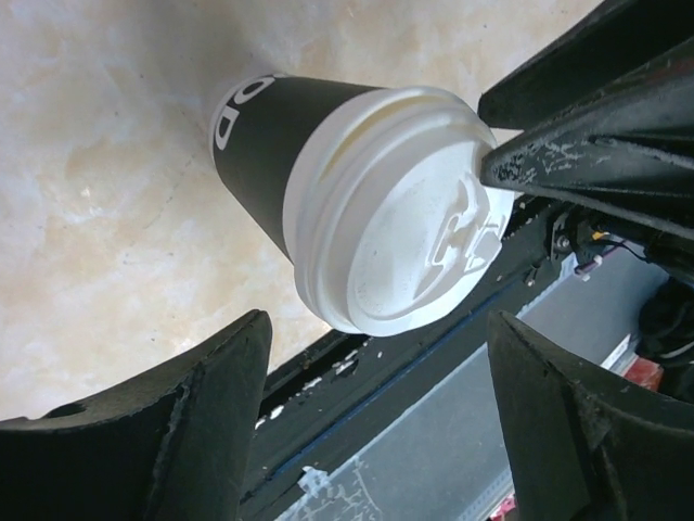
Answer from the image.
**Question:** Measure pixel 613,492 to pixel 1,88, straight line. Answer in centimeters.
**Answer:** 21.9

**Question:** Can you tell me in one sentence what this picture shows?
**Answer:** A black and white paper cup with a white plastic lid is on a pale marbled surface, with dark gripper fingers around it.

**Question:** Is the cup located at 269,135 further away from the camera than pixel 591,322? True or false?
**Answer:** False.

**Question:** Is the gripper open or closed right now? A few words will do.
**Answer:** It is open.

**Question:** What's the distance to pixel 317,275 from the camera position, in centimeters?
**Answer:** 14.4

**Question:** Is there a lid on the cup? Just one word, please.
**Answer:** Yes

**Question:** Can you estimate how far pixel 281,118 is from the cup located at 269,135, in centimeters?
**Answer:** 0.7

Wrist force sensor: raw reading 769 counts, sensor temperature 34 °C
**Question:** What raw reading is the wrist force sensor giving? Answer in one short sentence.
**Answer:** The wrist force sensor's raw reading is 769 counts.

